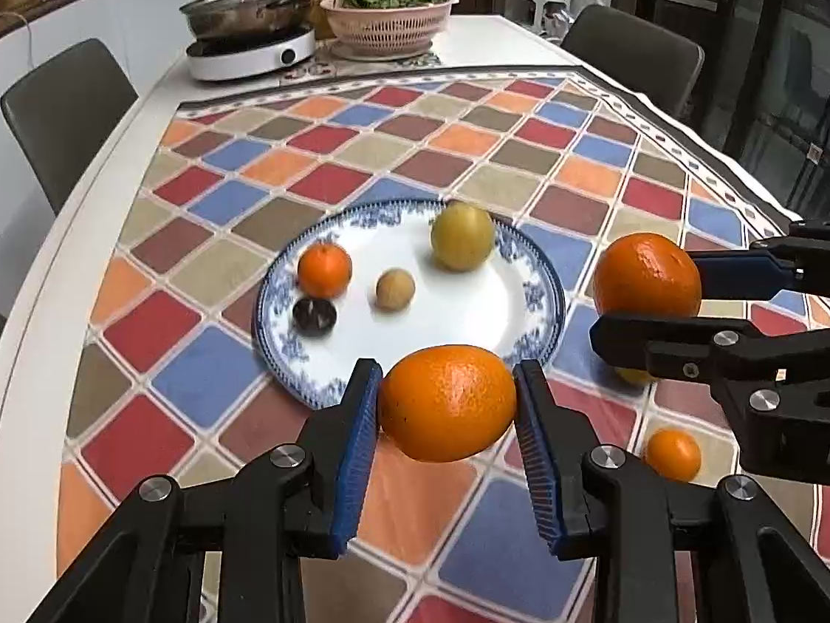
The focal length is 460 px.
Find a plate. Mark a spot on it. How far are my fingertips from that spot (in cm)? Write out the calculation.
Where the fingertips would meet: pixel (446, 375), depth ≈ 13.1 cm
Plate: pixel (507, 307), depth ≈ 32.5 cm
Forward = object depth − fingertip depth = 32.5 − 13.1 = 19.4 cm
Right of the fingertips ≈ 4.4 cm
Down from the fingertips ≈ 0.1 cm
Straight-line distance = √(forward² + right² + down²) = √(19.4² + 4.4² + 0.1²) = 19.9 cm
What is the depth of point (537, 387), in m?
0.105
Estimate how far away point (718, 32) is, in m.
1.336
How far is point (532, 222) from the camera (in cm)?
40.8
